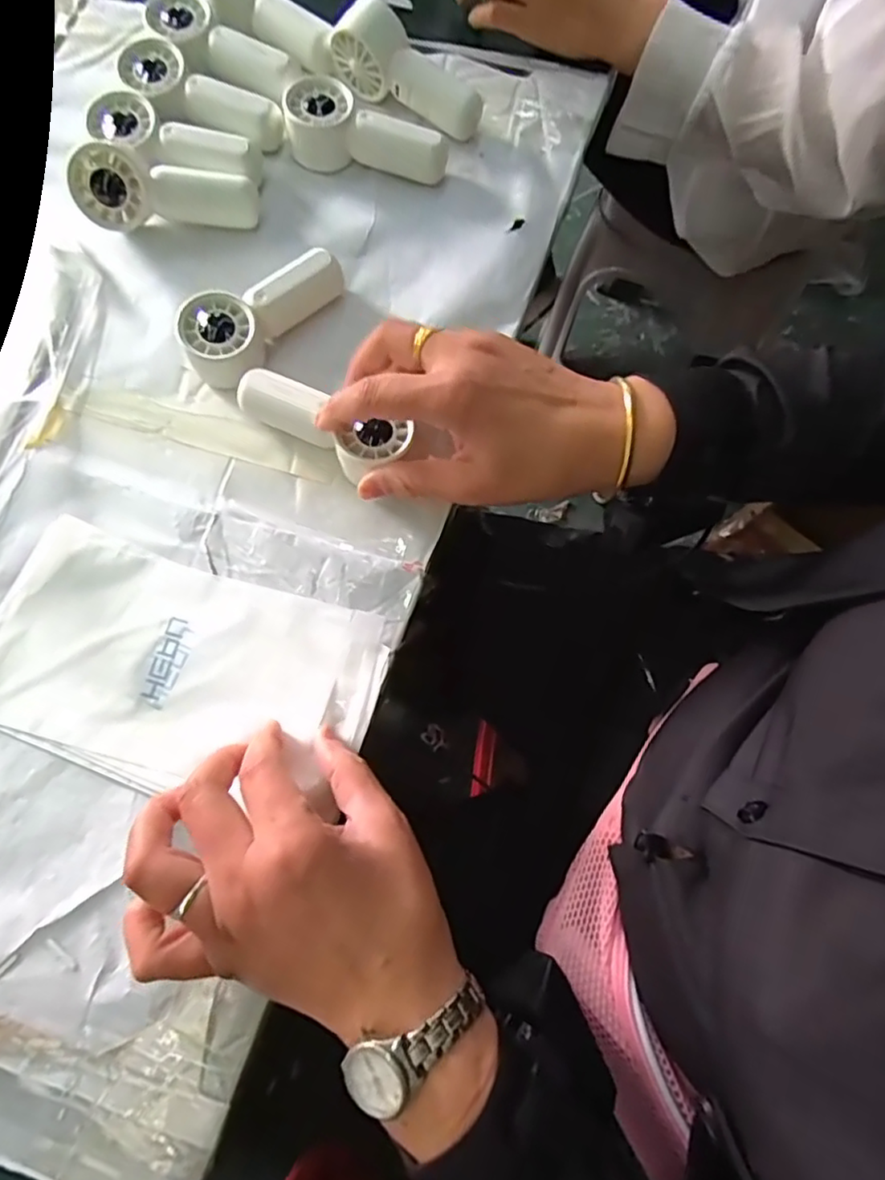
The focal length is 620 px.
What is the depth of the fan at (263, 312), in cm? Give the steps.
Endpoints: (191, 367), (325, 249)
Real size ≈ 11.0 cm
Size in the image = √((325 - 191)² + (367 - 249)²) = 179 px
Distance = focal length · real size / size in the image = 620 · 11.0 / 179 = 38.1 cm
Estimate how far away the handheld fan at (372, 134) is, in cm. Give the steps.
Endpoints: (283, 124), (446, 143)
Real size ≈ 11.1 cm
Size in the image = √((446 - 283)² + (143 - 124)²) = 164 px
Distance = focal length · real size / size in the image = 620 · 11.1 / 164 = 42.0 cm
